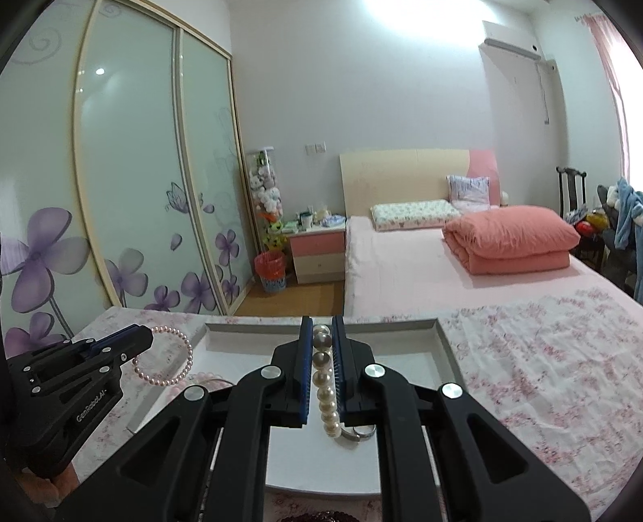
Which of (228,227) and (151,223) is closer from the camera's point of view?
(151,223)

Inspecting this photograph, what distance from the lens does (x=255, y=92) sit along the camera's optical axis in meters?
1.853

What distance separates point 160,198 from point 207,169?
52.7 centimetres

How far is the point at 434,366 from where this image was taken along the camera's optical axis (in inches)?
9.83

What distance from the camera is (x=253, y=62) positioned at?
1.734 m

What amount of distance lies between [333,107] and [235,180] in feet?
3.478

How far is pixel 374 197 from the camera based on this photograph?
2036 mm

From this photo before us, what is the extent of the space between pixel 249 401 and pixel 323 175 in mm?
2177

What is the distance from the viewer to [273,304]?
1873 mm

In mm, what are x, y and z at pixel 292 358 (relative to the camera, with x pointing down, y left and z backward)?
(37, 11, -89)

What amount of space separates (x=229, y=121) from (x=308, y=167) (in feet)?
2.732

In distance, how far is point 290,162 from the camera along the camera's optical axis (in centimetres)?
207.6

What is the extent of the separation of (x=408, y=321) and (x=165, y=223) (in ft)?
4.381

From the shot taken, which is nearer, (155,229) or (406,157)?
(155,229)

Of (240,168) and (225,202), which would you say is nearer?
(225,202)

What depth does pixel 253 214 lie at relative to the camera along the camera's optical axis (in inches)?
87.90

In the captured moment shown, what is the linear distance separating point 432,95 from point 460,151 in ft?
1.851

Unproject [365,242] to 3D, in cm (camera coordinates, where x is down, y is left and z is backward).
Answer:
(-11.5, -27.3, -155.4)

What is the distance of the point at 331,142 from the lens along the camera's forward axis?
1978 mm

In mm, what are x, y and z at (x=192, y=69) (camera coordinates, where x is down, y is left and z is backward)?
(-1368, 922, -1210)

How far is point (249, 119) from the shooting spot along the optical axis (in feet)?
6.417
